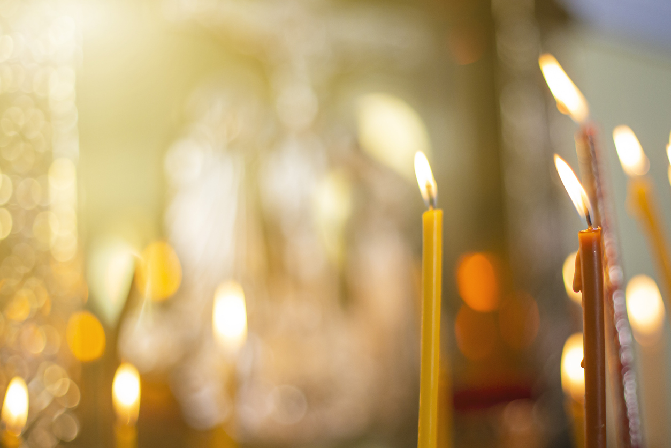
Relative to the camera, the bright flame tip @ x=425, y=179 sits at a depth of 228mm.
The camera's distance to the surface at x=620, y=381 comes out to 217mm.
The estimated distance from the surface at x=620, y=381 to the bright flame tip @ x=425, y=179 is 91mm.
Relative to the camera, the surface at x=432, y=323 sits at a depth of 207mm.
